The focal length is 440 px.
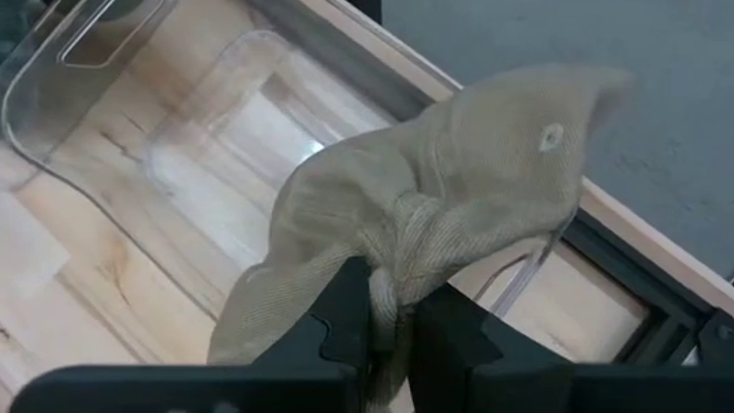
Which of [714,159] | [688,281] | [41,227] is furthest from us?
[714,159]

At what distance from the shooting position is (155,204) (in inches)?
12.21

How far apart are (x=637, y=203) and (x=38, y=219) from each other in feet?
3.98

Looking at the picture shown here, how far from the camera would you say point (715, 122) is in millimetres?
1134

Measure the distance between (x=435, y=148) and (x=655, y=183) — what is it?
121.4cm

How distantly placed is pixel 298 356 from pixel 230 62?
306 mm

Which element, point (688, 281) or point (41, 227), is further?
point (41, 227)

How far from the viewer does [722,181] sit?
43.96 inches

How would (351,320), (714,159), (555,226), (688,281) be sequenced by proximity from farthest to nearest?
1. (714,159)
2. (688,281)
3. (555,226)
4. (351,320)

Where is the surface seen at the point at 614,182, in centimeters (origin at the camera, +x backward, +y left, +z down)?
(-112.8, -61.1, -6.0)

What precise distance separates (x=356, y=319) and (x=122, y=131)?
31.5 centimetres

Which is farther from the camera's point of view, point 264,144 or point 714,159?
point 714,159

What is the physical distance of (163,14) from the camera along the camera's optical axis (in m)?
0.33

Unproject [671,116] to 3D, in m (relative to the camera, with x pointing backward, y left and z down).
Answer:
(-1.141, -0.760, -0.225)

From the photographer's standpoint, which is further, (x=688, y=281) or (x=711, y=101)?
(x=711, y=101)

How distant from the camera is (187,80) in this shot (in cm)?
32.2

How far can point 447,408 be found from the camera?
0.225 feet

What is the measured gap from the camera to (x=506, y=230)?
9.7cm

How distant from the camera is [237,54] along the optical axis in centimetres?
32.3

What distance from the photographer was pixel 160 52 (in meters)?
0.33

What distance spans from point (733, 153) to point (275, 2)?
4.116 ft

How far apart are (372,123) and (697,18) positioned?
127.7 centimetres

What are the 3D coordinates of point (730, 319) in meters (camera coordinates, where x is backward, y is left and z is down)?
(-0.268, -0.209, 0.065)
